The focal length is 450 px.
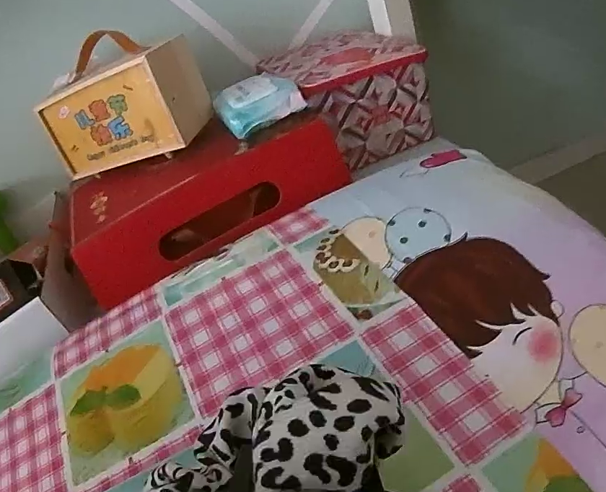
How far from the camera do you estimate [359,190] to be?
1.433 ft

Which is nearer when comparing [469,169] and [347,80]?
[469,169]

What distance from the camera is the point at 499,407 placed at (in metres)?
0.23

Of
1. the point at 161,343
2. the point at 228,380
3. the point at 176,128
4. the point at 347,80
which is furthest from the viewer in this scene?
the point at 347,80

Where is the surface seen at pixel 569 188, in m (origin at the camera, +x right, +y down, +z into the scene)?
(0.721, -0.192, 1.058)

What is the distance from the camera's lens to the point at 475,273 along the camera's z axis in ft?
1.01

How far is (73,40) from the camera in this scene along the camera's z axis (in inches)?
21.86

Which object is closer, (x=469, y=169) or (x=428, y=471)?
(x=428, y=471)

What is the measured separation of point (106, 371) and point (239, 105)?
341 millimetres

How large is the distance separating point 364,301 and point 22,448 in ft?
1.04

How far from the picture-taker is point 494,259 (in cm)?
31.2

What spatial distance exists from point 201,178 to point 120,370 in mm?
235

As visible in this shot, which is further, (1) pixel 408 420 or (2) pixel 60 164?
(2) pixel 60 164

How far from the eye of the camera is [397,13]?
62.9 centimetres

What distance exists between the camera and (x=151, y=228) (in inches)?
18.67

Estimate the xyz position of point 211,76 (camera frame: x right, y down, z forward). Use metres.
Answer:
(-0.145, -0.282, 0.678)

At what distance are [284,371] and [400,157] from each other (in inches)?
16.94

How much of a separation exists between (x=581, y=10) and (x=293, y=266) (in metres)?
1.09

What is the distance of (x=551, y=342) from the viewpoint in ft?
0.80

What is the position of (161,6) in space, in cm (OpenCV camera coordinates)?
(-20.9, -37.9, 58.9)

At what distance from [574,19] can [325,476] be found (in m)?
1.23

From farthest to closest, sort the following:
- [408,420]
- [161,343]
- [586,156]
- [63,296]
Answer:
1. [586,156]
2. [63,296]
3. [161,343]
4. [408,420]

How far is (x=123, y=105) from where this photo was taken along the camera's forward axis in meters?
0.50
